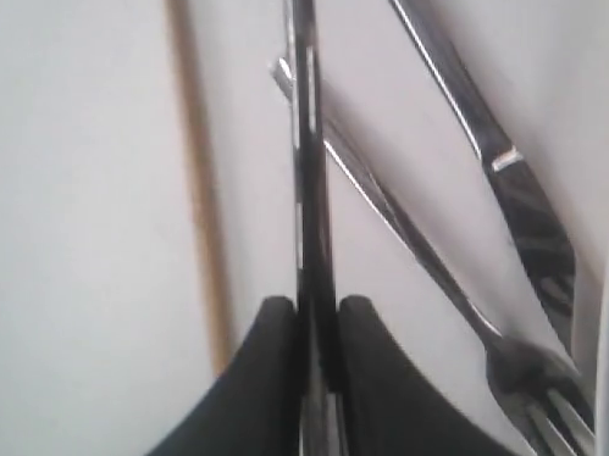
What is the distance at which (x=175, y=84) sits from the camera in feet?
0.655

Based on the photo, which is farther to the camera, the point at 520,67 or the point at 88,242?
the point at 88,242

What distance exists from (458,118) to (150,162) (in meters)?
0.103

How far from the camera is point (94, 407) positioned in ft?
0.736

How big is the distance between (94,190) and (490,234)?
0.442 feet

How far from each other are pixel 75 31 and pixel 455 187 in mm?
137

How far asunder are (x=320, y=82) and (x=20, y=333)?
14.6 centimetres

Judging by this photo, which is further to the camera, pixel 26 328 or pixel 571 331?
pixel 26 328

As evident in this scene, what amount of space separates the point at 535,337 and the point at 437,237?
0.136ft

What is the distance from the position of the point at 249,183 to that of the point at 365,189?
0.039 metres

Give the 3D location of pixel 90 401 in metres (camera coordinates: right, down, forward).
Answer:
(-0.079, 0.064, 0.225)

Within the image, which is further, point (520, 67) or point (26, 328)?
point (26, 328)

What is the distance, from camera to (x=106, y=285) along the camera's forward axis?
0.713 feet

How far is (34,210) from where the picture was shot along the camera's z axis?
220mm

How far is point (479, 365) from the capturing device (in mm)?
188

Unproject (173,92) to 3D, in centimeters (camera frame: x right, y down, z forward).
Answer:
(-4.4, -4.5, 20.0)

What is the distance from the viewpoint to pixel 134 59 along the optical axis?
202 mm

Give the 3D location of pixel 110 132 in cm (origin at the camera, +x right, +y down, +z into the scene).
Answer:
(-6.7, -3.3, 20.8)

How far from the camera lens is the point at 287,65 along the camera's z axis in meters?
0.190

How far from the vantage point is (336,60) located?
0.185 meters

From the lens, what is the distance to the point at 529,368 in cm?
18.5
